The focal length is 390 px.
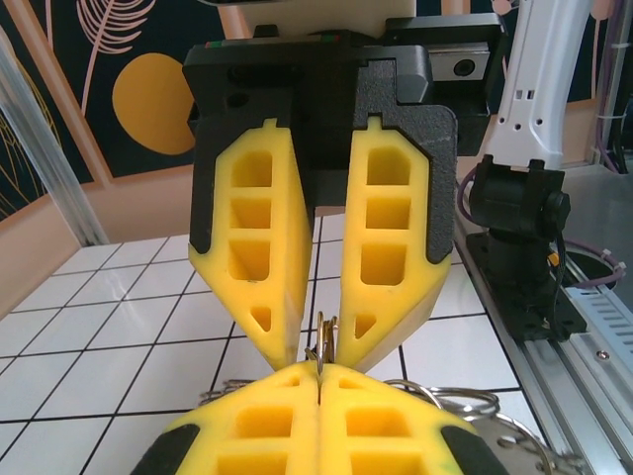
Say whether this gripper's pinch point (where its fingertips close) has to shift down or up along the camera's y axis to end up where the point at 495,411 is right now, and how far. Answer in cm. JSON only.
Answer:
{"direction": "down", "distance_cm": 11.1}

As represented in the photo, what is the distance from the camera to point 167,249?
0.709 m

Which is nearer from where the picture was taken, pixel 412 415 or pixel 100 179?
pixel 412 415

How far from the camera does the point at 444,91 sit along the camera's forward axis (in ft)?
0.426

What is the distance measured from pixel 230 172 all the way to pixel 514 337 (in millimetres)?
383

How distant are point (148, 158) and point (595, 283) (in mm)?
752

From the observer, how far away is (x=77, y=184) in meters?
0.799

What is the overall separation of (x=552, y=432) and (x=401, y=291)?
0.998 feet

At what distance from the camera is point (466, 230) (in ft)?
1.875

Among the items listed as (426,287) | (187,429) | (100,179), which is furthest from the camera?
(100,179)

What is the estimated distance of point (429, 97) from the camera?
0.344ft

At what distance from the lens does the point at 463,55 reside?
0.118m

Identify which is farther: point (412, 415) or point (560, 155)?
point (560, 155)

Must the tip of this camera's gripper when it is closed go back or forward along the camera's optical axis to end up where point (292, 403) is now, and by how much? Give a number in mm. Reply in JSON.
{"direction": "back", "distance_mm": 21}

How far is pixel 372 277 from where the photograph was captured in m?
0.106

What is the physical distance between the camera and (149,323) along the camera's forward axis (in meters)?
0.527

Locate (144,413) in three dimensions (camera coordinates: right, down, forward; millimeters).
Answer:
(-174, 178, 397)

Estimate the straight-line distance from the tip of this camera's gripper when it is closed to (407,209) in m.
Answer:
0.048

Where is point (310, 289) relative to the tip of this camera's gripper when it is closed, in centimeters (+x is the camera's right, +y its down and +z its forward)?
(-0.7, 3.3, 43.3)

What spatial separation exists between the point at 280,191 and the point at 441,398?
1.047 feet

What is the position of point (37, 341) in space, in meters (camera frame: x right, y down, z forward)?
(-0.384, 0.142, 0.536)

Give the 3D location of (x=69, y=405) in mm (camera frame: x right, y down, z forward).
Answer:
(-269, 182, 426)

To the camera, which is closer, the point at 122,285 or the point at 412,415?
the point at 412,415

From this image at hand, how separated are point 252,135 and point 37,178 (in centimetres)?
83.7

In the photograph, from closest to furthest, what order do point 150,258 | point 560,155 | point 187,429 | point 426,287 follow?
point 187,429 → point 426,287 → point 560,155 → point 150,258

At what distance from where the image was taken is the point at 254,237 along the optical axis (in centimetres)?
10.1

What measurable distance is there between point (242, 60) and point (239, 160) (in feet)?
0.102
